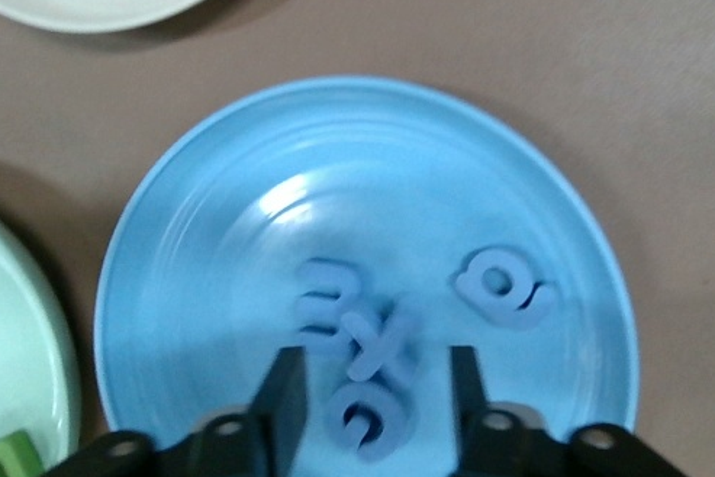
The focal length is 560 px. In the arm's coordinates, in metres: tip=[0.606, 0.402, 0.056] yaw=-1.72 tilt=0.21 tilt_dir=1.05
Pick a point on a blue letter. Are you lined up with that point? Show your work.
Blue letter: at (379, 342)
Going straight down, the gripper lands at: (406, 325)
Error right in the image ≈ -0.010 m
Error up in the image ≈ -0.008 m
Image right, in the arm's axes = (cos(yaw), sin(yaw)) = (cos(-1.72), sin(-1.72)) = (-0.149, -0.989)
Image up, in the arm's axes = (-sin(yaw), cos(yaw)) = (0.989, -0.149)
Move = error right × image right + error up × image up = -0.010 × (-0.149, -0.989) + (-0.008) × (0.989, -0.149) = (-0.006, 0.011) m
Target = tip + move = (0.606, 0.402) + (-0.006, 0.011) = (0.600, 0.413) m
Distance to move = √((-0.006)² + 0.011²) = 0.013 m
Lined up (within 0.02 m)? 0.013 < 0.02, so yes
